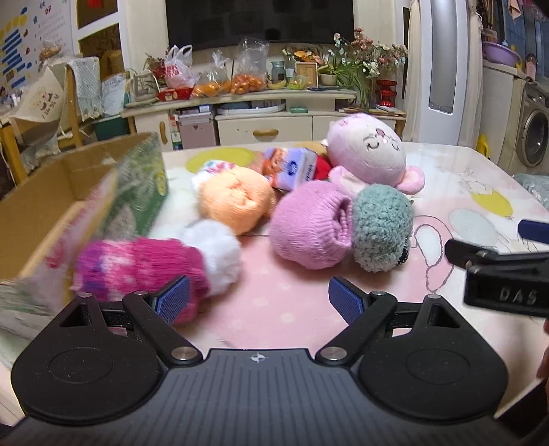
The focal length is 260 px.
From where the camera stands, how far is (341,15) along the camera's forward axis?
0.953m

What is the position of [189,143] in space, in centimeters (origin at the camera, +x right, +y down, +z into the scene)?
(-35.9, -39.9, 122.3)

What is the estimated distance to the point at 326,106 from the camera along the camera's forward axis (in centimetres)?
109.9

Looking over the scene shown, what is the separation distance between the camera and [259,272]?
20.0 centimetres

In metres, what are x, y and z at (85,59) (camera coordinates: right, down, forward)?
(-1.106, -1.022, 1.066)

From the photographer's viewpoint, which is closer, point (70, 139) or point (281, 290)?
point (281, 290)

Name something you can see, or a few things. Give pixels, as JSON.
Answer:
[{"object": "fluffy white pompom", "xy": [218, 255]}]

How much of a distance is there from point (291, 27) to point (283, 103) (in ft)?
1.492

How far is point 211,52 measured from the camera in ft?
3.702

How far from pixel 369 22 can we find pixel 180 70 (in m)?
1.064

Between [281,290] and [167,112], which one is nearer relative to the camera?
[281,290]

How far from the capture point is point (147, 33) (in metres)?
1.115

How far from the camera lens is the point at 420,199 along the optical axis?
0.741 feet

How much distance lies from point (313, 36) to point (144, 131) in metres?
1.043

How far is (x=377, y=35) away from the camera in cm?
101.5

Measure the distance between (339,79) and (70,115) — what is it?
60.23 inches

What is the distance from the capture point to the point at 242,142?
47.18 inches

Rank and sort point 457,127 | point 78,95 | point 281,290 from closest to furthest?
point 281,290 < point 457,127 < point 78,95
